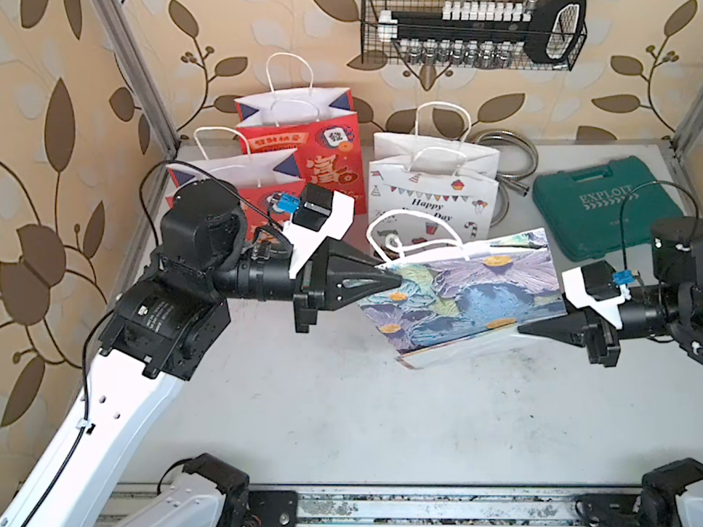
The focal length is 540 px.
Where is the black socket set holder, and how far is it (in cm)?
(477, 33), 86.3 cm
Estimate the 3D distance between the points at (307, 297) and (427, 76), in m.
0.751
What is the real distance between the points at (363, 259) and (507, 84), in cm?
74.1
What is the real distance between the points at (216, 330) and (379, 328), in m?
0.198
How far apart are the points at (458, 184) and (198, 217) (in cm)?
46.9
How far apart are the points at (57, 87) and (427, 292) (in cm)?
71.4
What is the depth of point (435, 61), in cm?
90.5
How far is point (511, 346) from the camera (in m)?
0.676
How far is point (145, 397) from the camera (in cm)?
42.5
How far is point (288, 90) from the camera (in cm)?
93.5
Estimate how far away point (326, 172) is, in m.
1.000
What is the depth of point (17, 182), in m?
0.777
